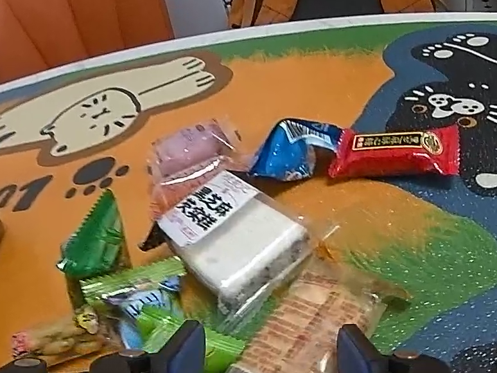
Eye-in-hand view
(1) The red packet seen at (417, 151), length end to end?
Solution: 0.07 metres
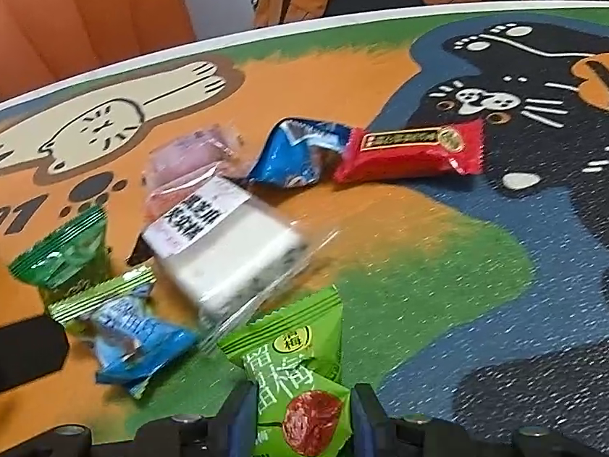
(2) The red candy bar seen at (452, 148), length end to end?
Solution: 0.07 metres
